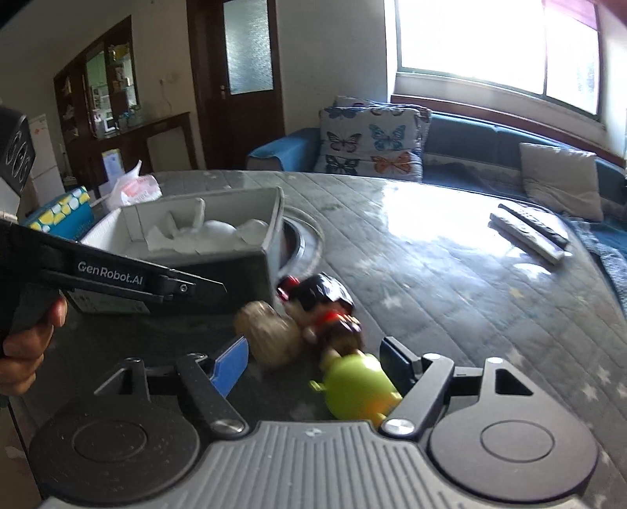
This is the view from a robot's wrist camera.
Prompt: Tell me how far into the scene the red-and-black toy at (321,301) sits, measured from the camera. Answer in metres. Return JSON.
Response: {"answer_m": 0.236}

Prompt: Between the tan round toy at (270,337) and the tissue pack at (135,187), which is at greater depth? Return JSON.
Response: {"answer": "tissue pack"}

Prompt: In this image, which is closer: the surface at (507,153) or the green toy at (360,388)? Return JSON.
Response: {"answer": "green toy at (360,388)"}

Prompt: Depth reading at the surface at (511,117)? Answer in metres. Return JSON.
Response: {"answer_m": 1.575}

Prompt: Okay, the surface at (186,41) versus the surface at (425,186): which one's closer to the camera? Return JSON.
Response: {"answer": "surface at (425,186)"}

